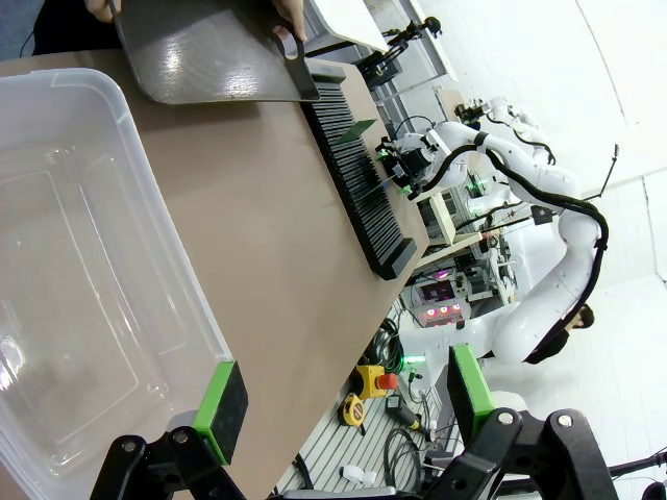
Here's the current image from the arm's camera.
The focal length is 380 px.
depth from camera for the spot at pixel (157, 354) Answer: Looks like 34.8 cm.
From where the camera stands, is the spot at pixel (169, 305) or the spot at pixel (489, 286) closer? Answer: The nearer one is the spot at pixel (169, 305).
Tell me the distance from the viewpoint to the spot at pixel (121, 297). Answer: About 33.1 cm.
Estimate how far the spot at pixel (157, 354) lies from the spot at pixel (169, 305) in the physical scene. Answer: Close to 6.7 cm.
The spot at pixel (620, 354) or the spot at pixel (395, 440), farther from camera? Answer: It's the spot at pixel (620, 354).
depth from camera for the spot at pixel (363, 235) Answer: That's 76.6 cm.
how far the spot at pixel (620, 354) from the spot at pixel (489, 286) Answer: Around 123.8 cm.
